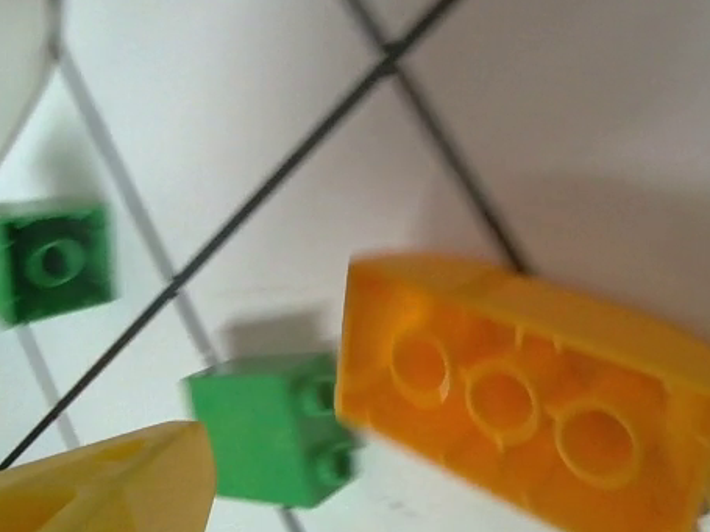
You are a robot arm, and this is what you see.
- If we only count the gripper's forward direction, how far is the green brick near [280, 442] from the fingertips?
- 0.034 meters
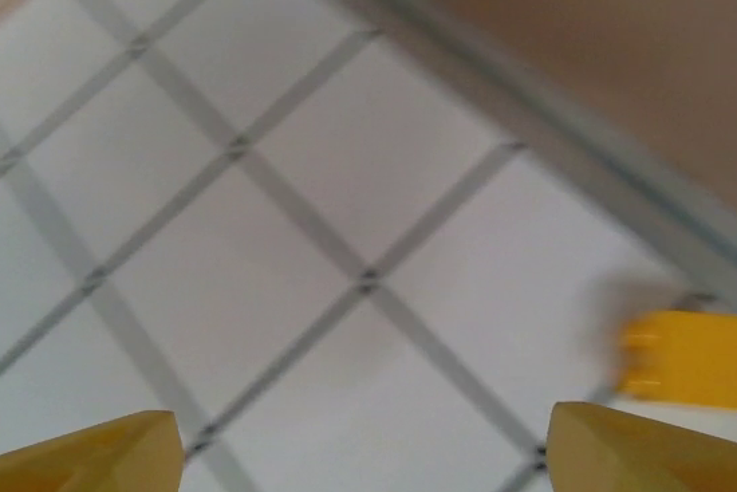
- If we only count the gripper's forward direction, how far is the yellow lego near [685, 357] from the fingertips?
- 0.078 meters
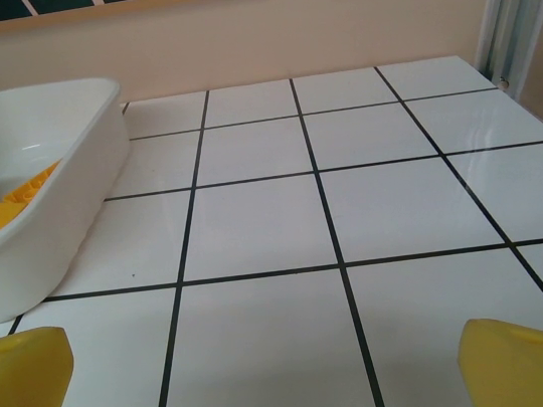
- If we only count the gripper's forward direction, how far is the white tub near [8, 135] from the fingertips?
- 0.312 meters
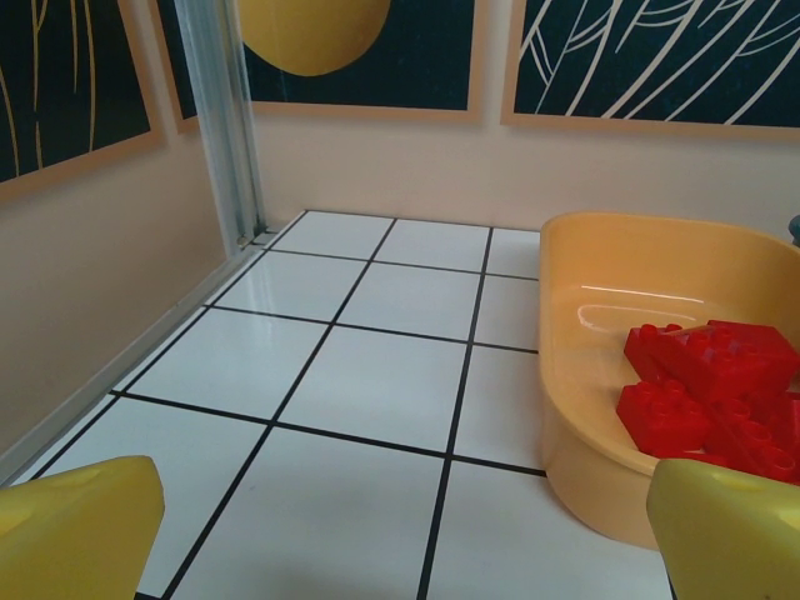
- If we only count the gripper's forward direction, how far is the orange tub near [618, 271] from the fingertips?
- 0.278 meters
